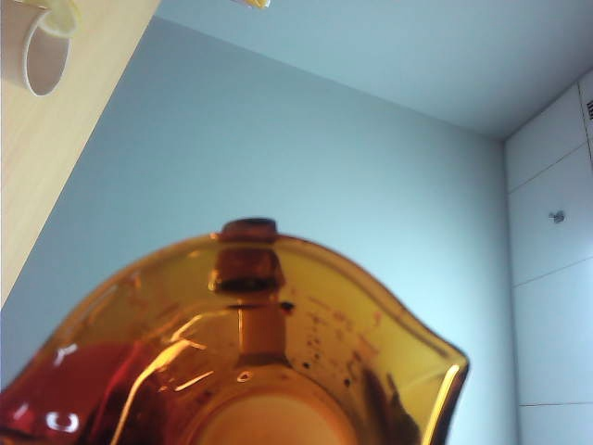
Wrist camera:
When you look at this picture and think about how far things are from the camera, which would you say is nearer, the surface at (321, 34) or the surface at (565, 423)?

The surface at (565, 423), it seems.

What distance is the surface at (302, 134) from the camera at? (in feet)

Around 7.4 ft.

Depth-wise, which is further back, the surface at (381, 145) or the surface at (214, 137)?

The surface at (381, 145) is the more distant one.

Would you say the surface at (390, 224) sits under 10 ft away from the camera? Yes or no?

yes

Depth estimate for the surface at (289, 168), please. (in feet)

Estimated at 7.0 ft.

